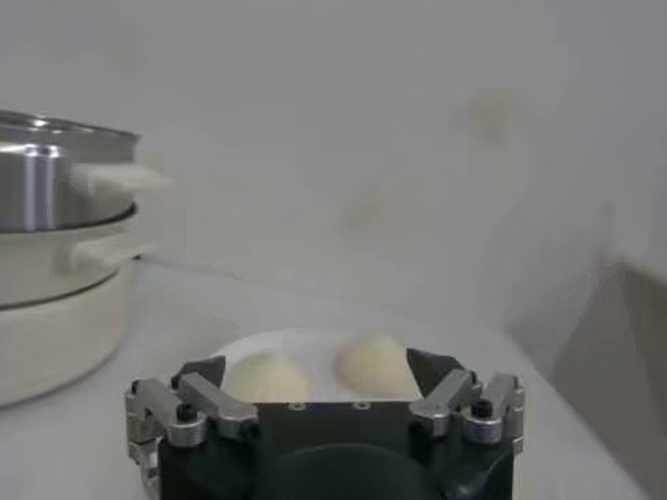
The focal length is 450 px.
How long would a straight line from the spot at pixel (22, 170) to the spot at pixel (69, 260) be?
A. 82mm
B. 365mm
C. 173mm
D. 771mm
A
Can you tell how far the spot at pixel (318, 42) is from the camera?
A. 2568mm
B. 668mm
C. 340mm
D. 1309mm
B
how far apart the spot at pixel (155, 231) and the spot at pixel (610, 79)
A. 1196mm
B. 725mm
B
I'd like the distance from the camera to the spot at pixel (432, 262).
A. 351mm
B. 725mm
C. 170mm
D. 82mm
B
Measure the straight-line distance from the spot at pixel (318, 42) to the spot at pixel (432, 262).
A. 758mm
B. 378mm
B
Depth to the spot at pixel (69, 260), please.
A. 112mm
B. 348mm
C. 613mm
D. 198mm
B
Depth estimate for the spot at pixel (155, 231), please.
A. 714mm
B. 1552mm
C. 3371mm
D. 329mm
A
